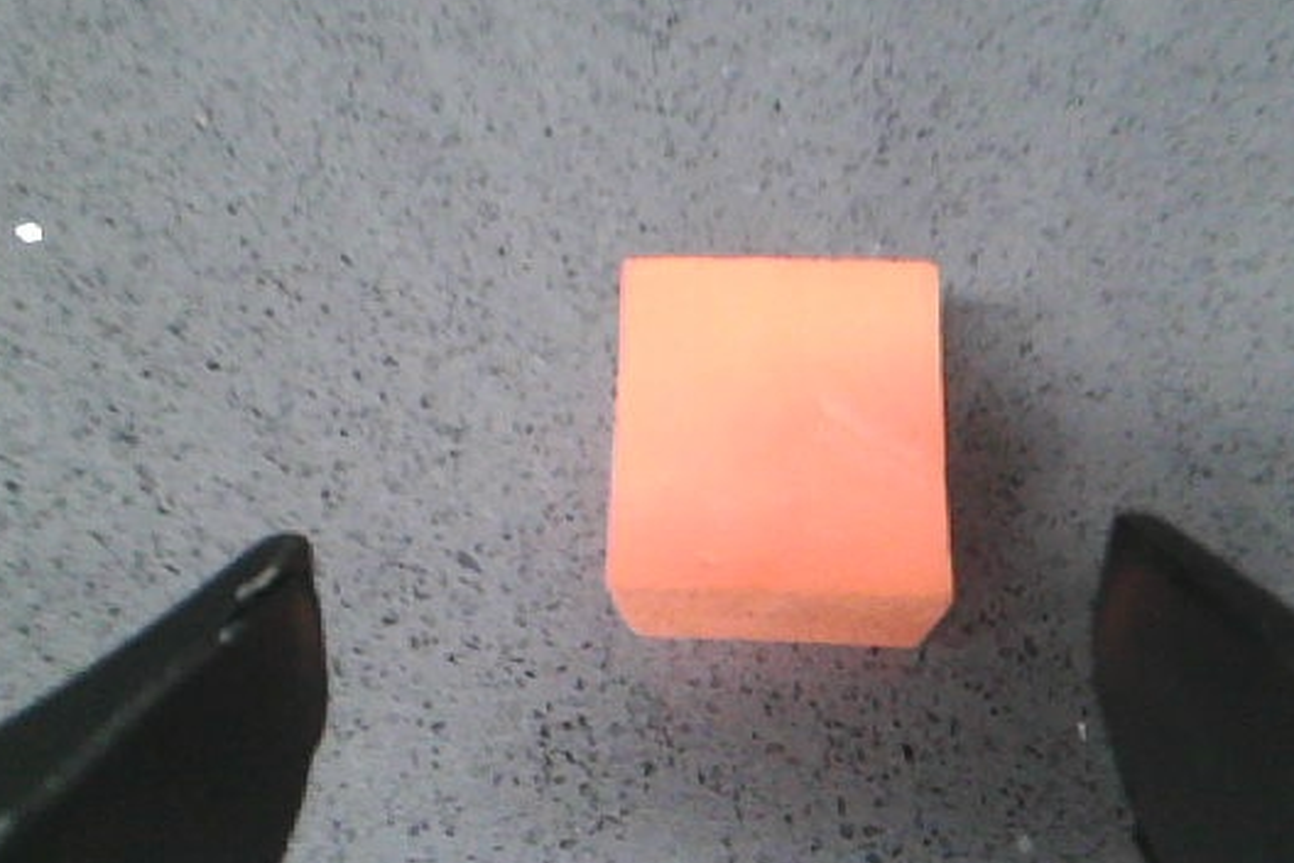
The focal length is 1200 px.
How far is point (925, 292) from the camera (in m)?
0.223
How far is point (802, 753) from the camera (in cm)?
24.6
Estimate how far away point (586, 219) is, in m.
0.300
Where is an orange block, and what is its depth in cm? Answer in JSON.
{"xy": [780, 437], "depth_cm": 21.1}
